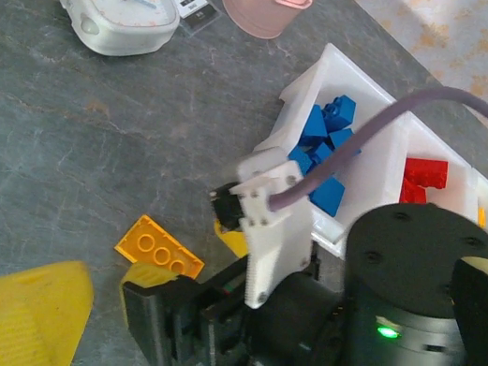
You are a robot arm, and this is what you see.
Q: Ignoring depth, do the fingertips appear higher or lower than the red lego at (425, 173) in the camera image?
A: lower
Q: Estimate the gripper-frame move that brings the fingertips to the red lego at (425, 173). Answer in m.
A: 0.189 right, 0.155 down and 0.316 forward
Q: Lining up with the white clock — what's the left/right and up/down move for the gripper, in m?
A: 0.133 left and 0.042 up
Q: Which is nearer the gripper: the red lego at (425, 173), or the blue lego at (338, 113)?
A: blue lego
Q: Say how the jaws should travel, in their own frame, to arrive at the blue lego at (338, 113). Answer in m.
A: 0.076 right, 0.076 down and 0.310 forward
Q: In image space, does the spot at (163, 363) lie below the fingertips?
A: yes
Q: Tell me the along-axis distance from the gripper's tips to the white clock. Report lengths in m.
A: 0.269
